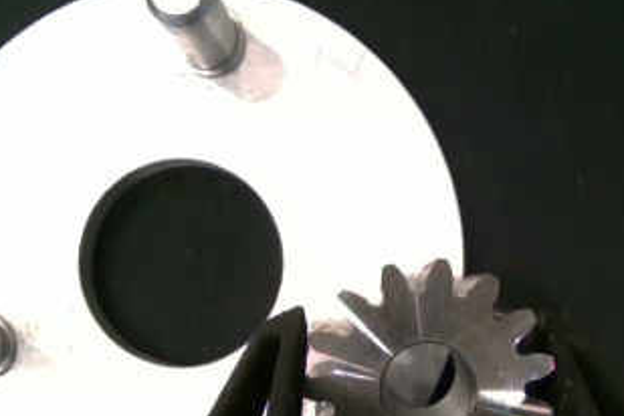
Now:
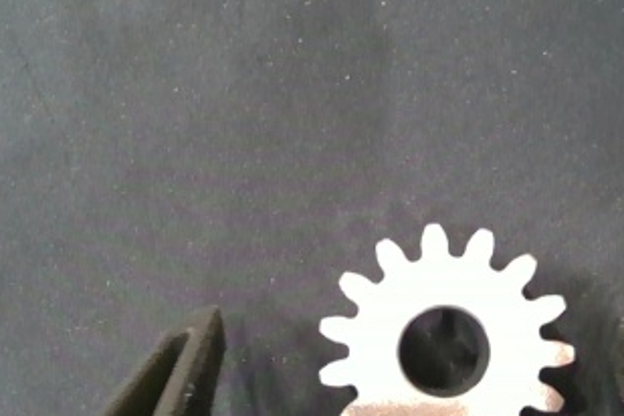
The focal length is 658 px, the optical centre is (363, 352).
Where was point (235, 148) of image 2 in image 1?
out of view
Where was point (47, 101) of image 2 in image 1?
out of view
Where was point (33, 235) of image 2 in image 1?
out of view
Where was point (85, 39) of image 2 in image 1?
out of view
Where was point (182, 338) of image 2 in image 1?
on the gripper
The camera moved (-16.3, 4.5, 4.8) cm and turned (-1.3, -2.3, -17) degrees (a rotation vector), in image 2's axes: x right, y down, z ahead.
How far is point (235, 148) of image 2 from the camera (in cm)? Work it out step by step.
Same point in image 1: out of view, so can't triangulate
Depth ≈ 13.4 cm
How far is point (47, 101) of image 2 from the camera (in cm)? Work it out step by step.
Same point in image 1: out of view, so can't triangulate
Depth ≈ 13.7 cm
